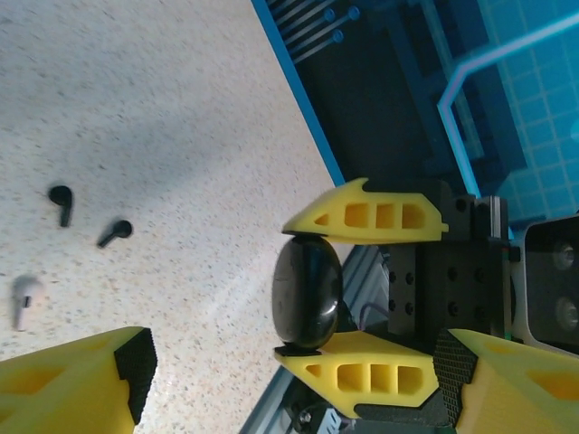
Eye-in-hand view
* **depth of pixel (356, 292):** 24.5 in
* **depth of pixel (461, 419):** 3.3 in
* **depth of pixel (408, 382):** 5.6 in
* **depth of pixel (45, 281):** 10.0 in
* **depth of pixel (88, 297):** 10.8 in
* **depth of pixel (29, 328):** 9.4 in
